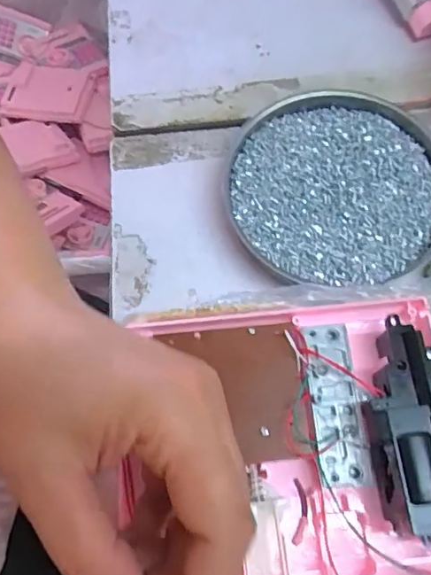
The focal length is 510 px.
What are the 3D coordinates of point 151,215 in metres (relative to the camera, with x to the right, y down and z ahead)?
(-0.042, -0.047, 0.330)

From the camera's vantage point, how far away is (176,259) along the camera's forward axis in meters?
0.32

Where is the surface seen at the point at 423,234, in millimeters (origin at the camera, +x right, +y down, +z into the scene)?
(123, -32, 298)

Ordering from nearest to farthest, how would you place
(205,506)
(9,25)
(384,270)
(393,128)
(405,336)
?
1. (205,506)
2. (405,336)
3. (384,270)
4. (393,128)
5. (9,25)

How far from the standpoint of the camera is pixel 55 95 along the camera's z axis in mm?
985

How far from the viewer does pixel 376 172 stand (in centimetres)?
31.6

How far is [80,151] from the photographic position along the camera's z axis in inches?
38.90

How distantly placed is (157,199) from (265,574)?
0.733ft

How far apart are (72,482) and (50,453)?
11 millimetres

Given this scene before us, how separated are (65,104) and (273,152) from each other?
2.568ft

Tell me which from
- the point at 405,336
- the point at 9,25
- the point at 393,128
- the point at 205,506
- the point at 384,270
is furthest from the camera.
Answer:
the point at 9,25

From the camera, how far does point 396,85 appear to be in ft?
1.15

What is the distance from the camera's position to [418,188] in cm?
30.9

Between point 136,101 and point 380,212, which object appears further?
point 136,101

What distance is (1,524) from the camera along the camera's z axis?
0.853ft

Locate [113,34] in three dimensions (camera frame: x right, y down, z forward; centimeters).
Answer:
(-7.7, -19.3, 38.3)

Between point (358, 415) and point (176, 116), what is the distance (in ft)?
0.75

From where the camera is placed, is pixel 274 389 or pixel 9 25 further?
pixel 9 25

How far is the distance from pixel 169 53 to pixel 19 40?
3.155 ft

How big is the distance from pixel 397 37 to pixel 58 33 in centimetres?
96.0

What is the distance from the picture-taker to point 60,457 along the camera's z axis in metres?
0.15

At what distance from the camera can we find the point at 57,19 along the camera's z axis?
115.6cm

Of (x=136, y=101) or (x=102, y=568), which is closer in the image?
(x=102, y=568)
